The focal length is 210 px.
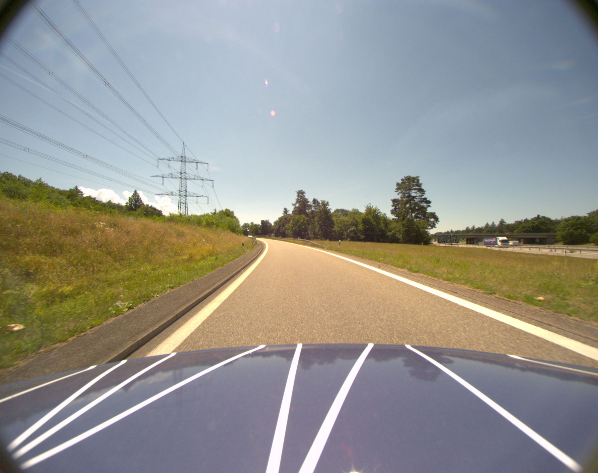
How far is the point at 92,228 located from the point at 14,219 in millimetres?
2636

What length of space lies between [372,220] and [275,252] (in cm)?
3899

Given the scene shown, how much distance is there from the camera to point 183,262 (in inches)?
423

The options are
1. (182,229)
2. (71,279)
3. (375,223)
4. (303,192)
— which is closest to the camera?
(71,279)

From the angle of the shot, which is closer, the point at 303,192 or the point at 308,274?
the point at 308,274

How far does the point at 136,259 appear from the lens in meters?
8.72

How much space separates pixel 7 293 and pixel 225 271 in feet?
19.2

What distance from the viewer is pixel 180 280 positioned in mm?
7096

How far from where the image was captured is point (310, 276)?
8.29 metres

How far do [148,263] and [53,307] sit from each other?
4.97 metres

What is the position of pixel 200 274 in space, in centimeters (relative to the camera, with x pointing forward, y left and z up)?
(821, 389, -139)

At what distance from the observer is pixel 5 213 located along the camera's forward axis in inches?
255

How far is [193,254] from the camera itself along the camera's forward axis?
11730mm

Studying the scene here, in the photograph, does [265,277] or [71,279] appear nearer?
[71,279]

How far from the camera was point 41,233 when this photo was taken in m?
6.09

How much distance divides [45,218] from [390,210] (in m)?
63.8

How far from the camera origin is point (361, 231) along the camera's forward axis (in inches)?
2159

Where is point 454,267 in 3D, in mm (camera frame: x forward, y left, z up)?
(8782, -6439, -1203)

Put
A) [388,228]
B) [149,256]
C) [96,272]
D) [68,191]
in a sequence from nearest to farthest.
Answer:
1. [96,272]
2. [149,256]
3. [388,228]
4. [68,191]

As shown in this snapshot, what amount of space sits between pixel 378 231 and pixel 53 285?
55308 millimetres

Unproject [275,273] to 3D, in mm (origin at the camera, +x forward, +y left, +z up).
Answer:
(9483, 1114, -1541)

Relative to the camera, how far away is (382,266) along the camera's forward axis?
404 inches

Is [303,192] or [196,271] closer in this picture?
[196,271]
